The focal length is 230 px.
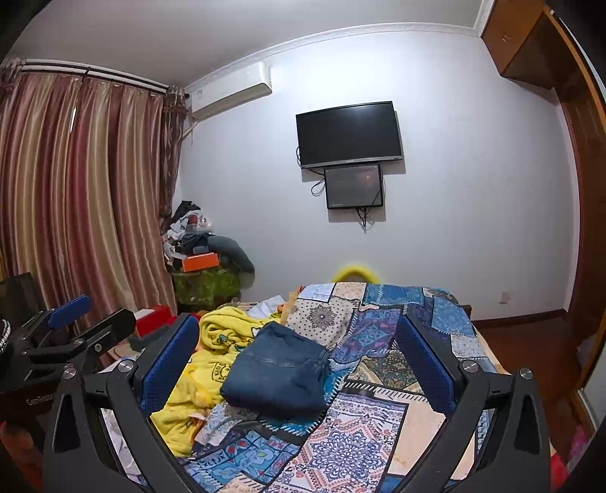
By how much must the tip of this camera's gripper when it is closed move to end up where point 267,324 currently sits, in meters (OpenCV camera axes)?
(-0.082, 0.182, 0.537)

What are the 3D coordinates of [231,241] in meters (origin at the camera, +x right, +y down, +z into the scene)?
(-0.501, -0.076, 1.790)

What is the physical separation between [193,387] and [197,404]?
0.051 m

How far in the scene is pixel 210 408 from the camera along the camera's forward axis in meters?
0.470

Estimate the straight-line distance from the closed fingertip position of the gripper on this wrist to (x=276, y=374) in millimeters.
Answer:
428

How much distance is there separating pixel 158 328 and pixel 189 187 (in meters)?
1.506

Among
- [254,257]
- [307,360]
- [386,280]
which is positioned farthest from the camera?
[254,257]

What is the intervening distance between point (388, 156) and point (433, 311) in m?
1.067

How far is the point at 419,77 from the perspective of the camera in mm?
1192

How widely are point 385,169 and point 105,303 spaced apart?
2195 mm

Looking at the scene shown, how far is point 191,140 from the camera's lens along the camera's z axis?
2.000 m

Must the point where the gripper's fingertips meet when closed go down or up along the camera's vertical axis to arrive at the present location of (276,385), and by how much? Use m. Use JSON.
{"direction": "down", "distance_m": 0.252}

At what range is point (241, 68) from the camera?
161.9 centimetres

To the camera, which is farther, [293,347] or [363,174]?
[363,174]

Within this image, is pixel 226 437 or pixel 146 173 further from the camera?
pixel 146 173

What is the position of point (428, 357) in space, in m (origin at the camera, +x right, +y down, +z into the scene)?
(0.056, 0.045, 0.080)

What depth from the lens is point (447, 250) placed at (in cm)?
139.6

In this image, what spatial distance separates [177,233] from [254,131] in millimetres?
1094

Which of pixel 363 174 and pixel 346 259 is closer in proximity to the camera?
pixel 363 174

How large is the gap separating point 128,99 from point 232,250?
170.5cm

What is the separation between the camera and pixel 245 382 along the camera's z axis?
0.451m

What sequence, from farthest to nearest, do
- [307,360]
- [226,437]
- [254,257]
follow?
[254,257] → [307,360] → [226,437]

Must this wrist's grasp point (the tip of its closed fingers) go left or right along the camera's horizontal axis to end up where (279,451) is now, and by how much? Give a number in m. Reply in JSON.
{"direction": "left", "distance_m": 0.031}

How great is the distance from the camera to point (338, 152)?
4.901ft

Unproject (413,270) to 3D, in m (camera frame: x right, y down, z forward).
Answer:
(0.846, 0.137, 1.518)

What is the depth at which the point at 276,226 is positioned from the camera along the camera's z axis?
1.835 meters

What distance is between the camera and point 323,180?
163.4 cm
